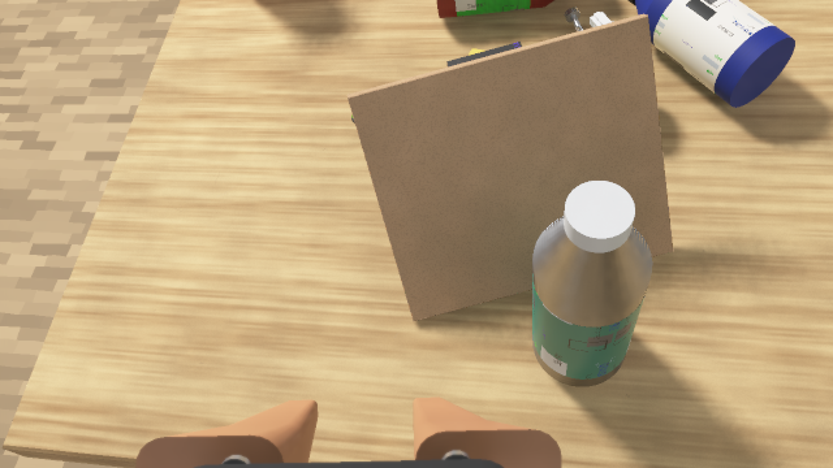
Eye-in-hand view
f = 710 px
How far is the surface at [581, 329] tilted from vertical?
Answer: 0 degrees
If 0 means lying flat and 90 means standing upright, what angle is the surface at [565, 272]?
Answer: 63 degrees
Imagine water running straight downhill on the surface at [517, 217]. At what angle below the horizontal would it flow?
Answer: 55 degrees
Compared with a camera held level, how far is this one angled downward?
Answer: 59 degrees
